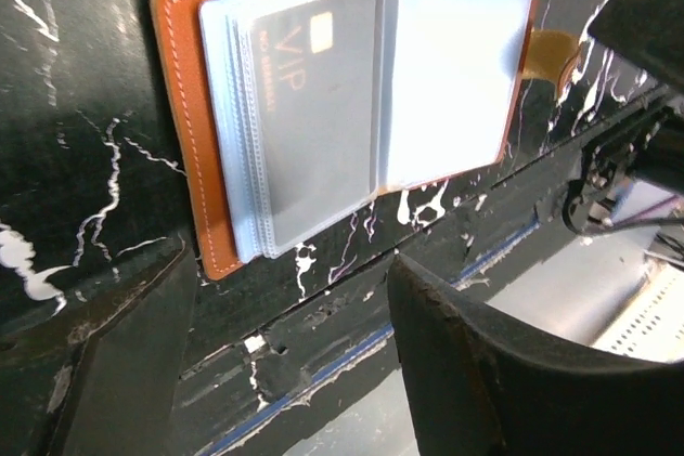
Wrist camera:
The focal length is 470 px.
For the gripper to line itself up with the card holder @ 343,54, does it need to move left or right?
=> Right
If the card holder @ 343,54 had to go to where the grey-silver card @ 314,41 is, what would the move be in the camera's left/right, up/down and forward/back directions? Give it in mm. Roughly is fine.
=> 10 mm left, 1 mm up and 10 mm back
